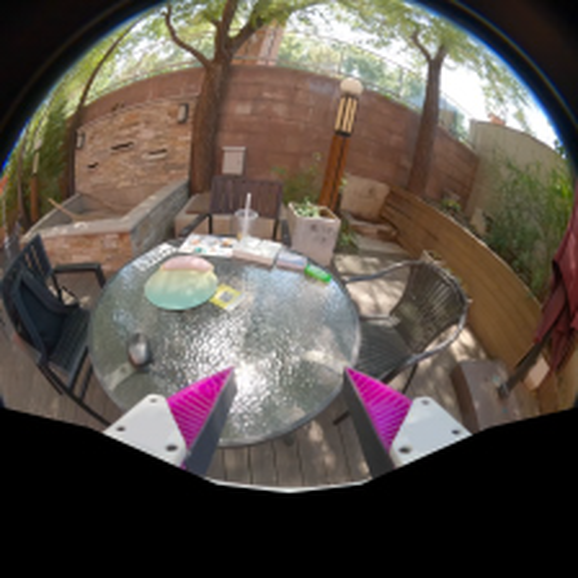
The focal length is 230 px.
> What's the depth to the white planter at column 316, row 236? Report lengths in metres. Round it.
Approx. 2.06 m.
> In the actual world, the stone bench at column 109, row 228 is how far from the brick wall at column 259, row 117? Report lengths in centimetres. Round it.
Approx. 265 cm.
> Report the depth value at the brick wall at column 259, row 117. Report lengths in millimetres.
Approx. 2663 mm.
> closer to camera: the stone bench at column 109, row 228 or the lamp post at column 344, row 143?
The stone bench.
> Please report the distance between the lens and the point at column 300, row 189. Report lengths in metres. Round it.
Approx. 3.21 m.
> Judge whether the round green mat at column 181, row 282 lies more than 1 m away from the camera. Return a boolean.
False
